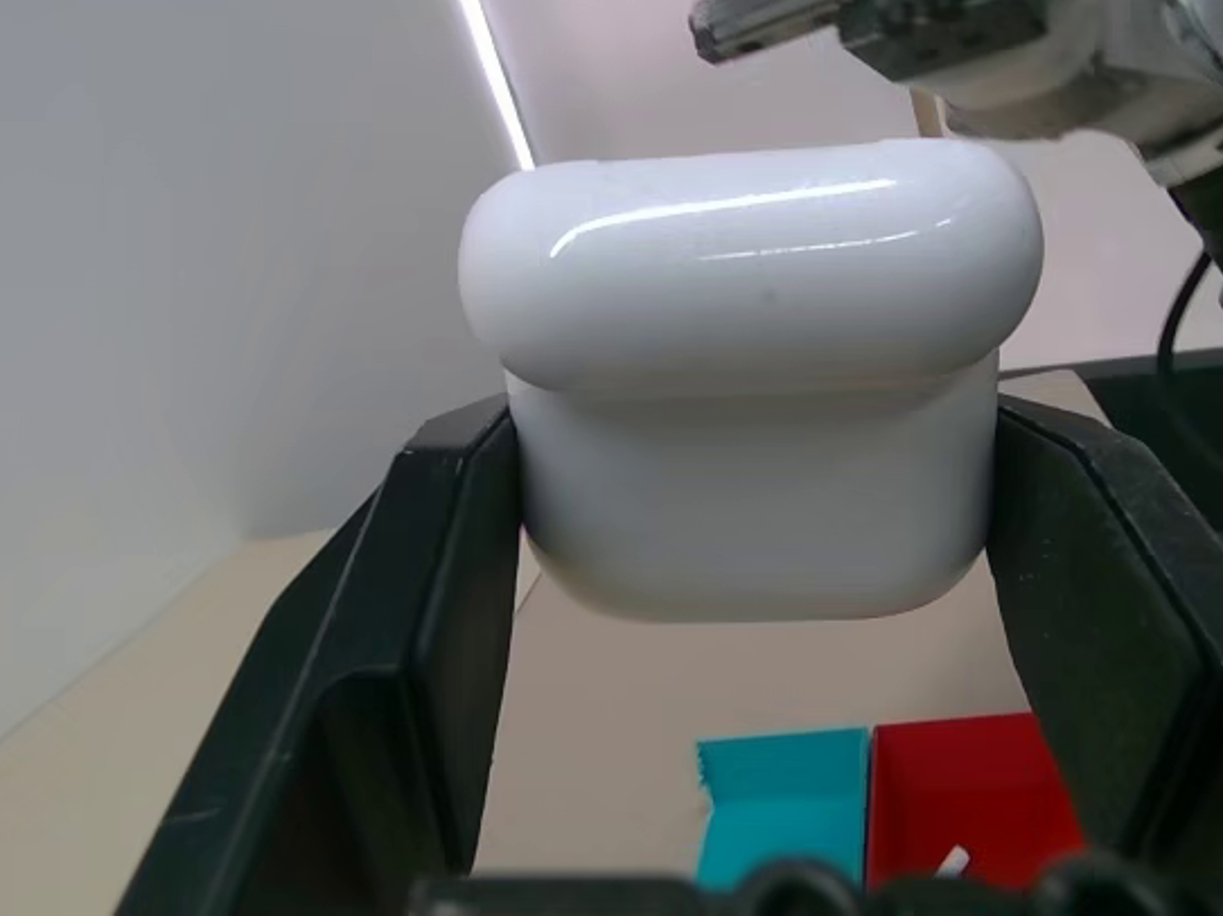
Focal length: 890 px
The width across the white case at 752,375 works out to 5 centimeters.
